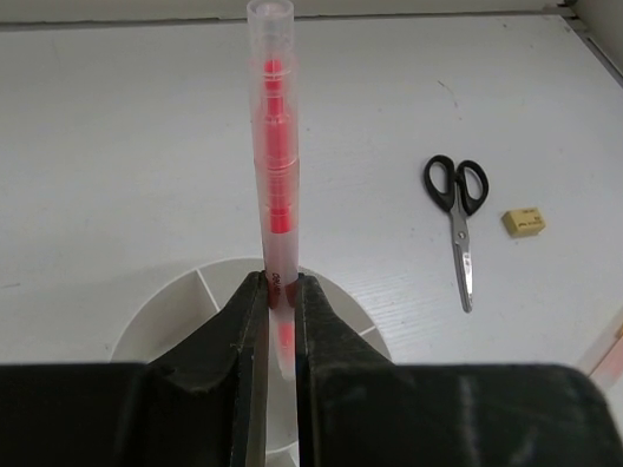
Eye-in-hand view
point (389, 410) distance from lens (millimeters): 32
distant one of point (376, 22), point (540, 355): point (376, 22)
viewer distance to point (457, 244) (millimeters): 408
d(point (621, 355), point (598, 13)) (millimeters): 539
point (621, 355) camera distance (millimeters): 379
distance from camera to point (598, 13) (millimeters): 672
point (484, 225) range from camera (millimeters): 427
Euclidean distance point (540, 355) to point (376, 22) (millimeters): 411
